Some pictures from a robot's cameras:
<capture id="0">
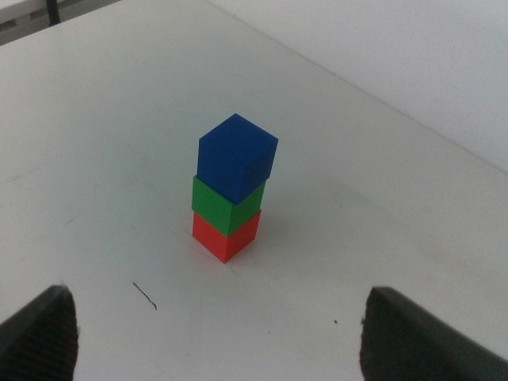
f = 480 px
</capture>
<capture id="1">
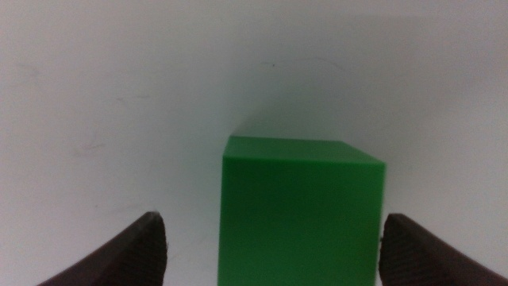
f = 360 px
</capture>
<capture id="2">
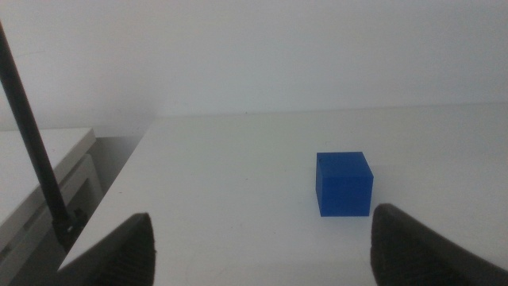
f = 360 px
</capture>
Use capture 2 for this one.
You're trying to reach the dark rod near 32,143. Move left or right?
Left.
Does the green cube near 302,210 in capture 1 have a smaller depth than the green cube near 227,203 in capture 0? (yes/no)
Yes.
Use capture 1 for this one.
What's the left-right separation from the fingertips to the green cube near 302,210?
Right: 0.3 inches.
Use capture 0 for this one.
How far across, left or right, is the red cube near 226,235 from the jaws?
Right: 0.9 inches.
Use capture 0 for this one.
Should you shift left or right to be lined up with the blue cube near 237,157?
Right.
